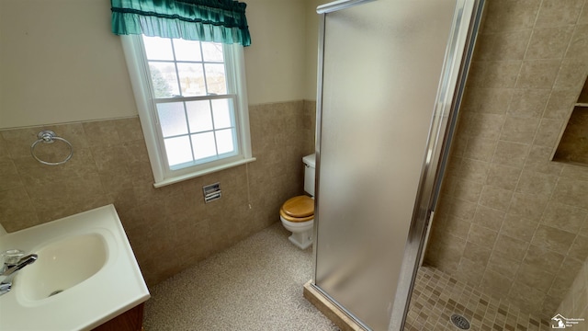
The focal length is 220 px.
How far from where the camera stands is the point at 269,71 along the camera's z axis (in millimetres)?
2000

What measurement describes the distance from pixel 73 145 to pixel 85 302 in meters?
0.89

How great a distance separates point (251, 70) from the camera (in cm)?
188

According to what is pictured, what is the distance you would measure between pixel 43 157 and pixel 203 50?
1141 mm

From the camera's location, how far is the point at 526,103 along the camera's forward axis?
127 centimetres

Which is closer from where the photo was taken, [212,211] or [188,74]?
[188,74]

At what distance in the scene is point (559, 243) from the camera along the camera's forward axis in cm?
133

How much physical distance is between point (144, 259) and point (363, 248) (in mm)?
1598

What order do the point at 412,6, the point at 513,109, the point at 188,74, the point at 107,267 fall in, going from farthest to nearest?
the point at 188,74 → the point at 513,109 → the point at 107,267 → the point at 412,6

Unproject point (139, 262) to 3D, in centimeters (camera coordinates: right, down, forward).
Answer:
(-116, 72, 168)

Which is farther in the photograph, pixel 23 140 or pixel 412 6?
pixel 23 140

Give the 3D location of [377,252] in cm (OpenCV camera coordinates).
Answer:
(41, 43, 112)

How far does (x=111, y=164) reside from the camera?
1389 millimetres

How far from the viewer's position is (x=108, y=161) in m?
1.38

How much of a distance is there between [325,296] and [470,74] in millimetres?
1726

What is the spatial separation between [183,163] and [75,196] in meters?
0.64

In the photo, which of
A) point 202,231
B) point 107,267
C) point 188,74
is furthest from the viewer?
point 202,231

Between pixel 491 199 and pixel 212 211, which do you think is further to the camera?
pixel 212 211

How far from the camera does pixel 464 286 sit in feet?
5.67

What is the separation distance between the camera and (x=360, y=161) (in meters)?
1.06

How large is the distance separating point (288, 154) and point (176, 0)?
4.95 ft

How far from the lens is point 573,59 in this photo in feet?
3.65

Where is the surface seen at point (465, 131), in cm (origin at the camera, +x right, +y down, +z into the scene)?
(115, -23, 151)
